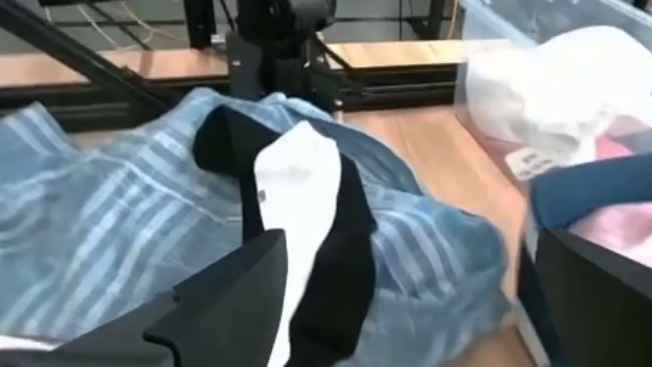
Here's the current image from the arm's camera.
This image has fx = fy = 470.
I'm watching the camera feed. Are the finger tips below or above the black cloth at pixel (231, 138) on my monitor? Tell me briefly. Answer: In the 2D image, the finger tips are below the black cloth at pixel (231, 138).
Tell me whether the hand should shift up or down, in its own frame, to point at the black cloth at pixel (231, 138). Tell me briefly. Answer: The gripper should go down.
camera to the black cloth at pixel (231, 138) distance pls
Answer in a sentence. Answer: The depth of the black cloth at pixel (231, 138) is 345 millimetres.
